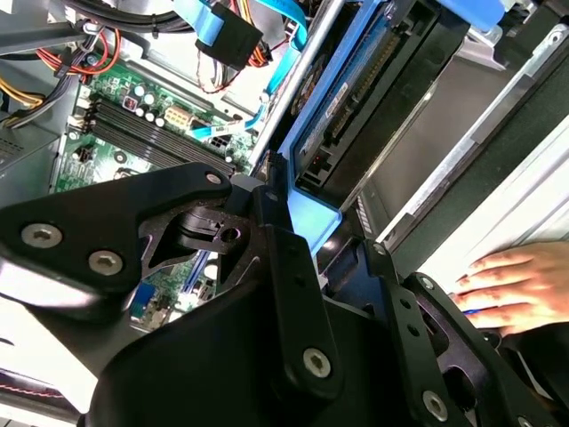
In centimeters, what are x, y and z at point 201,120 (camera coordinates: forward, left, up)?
(30.7, 7.1, 8.0)

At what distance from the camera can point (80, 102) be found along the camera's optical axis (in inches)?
11.18

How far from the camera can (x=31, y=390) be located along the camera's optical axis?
0.905 ft

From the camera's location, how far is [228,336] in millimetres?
68

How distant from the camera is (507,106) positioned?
5.81 inches

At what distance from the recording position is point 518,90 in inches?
5.68

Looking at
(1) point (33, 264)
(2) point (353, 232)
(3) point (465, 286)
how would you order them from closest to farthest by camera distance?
1. (1) point (33, 264)
2. (2) point (353, 232)
3. (3) point (465, 286)

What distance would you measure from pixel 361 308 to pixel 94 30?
10.43 inches

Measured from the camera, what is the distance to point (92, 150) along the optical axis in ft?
1.076

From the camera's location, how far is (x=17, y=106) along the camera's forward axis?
31.7cm

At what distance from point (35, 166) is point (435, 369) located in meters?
0.355

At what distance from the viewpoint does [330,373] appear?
0.209 feet

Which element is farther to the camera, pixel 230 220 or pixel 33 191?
pixel 33 191

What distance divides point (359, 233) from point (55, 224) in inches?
3.90

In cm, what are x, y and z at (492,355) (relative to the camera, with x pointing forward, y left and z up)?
(9.5, -5.7, -3.9)

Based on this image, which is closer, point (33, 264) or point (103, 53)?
point (33, 264)

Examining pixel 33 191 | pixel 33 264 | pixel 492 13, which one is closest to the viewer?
pixel 33 264

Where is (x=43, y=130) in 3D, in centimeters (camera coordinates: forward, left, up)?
(32.6, 22.5, 7.6)

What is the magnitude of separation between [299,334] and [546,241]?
427 mm

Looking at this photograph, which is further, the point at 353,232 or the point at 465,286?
the point at 465,286

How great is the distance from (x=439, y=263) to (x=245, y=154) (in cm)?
25.6

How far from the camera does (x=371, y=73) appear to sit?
0.116m

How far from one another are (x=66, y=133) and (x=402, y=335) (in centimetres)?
35.7
